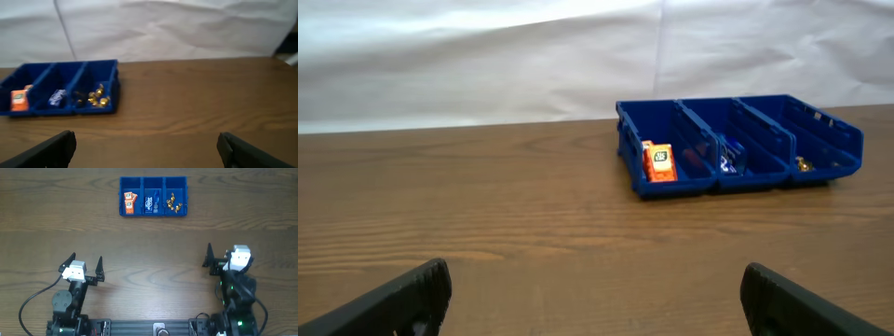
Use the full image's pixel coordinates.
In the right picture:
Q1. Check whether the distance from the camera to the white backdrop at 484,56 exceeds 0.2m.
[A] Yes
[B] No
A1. A

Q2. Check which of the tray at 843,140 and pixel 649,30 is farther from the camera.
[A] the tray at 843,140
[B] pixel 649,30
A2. B

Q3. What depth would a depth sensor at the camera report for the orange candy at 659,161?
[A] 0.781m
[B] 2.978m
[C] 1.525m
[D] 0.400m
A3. D

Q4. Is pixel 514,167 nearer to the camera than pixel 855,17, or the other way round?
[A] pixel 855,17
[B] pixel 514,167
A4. B

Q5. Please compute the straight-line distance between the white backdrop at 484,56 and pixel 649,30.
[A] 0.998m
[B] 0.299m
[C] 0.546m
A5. B

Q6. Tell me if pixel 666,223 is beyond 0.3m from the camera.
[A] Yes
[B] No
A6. A

